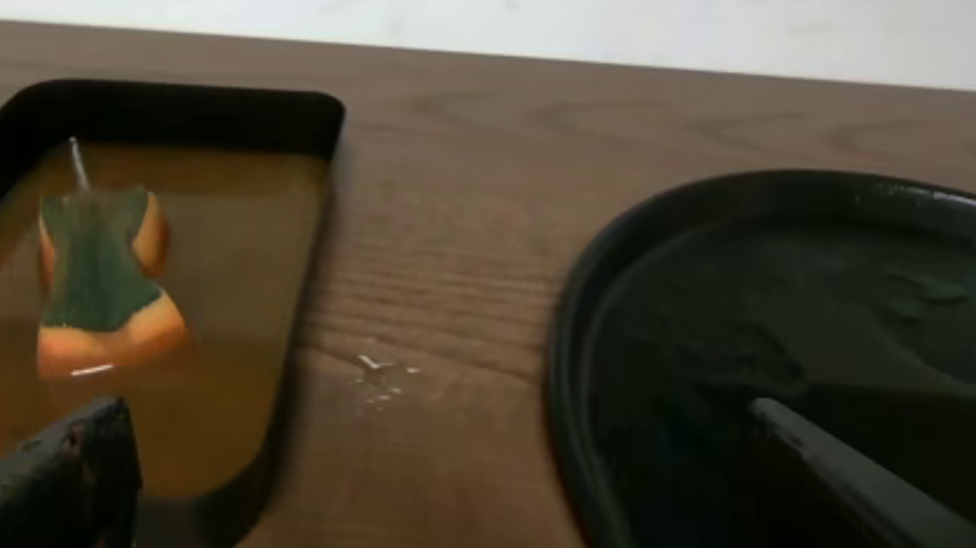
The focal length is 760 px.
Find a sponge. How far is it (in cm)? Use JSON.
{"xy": [101, 284], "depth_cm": 31.3}
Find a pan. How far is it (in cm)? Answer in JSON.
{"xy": [186, 101], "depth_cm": 44.6}
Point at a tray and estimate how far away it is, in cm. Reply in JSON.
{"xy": [850, 331], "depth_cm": 34.9}
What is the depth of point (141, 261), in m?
0.35
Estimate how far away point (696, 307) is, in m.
0.36
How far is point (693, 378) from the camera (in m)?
0.32
